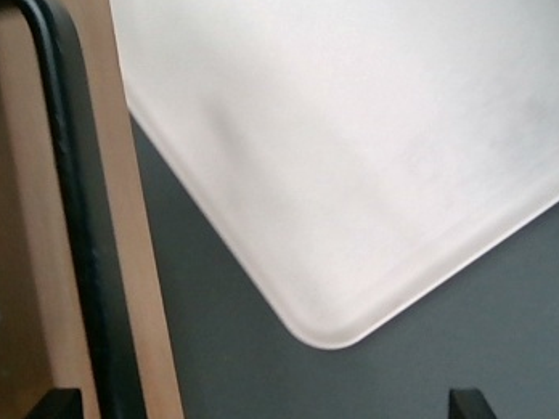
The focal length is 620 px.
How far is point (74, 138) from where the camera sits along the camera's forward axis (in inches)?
6.41

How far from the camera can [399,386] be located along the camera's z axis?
0.418 meters

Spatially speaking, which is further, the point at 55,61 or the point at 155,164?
the point at 155,164

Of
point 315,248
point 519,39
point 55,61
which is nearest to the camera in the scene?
point 55,61

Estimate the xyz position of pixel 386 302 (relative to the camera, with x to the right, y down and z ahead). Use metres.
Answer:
(0.072, 0.062, 0.416)

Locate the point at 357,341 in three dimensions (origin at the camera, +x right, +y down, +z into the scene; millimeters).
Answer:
(53, 89, 422)

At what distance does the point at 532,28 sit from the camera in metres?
0.379

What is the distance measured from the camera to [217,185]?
17.17 inches

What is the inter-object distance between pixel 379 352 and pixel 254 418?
0.103m

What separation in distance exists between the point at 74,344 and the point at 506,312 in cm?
29.8

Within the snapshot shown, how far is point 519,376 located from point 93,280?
0.325m

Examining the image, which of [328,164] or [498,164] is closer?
[498,164]

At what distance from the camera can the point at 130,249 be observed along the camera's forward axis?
21.9 centimetres

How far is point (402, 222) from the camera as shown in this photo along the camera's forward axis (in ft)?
1.341

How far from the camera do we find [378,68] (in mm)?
403

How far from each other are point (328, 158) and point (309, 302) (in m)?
0.100

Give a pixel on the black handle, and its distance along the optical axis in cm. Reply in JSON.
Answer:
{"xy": [90, 268], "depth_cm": 16.2}

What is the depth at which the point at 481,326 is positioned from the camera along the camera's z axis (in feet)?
1.321
